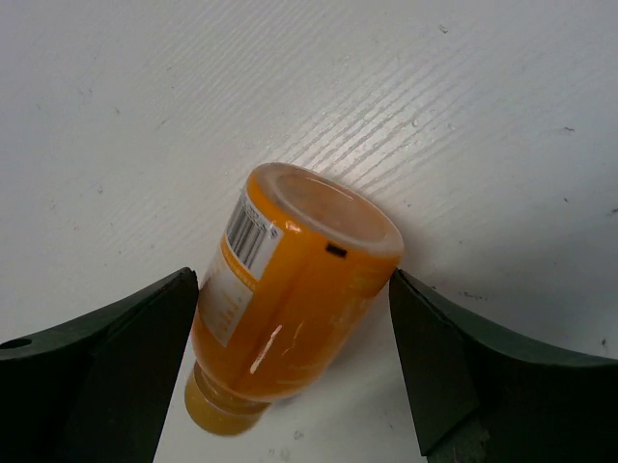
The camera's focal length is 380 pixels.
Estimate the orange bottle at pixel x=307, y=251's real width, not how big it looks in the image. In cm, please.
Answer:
around 5.3 centimeters
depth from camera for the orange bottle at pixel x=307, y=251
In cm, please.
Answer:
around 11.0 centimeters
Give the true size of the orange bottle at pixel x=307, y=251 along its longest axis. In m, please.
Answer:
around 0.122 meters
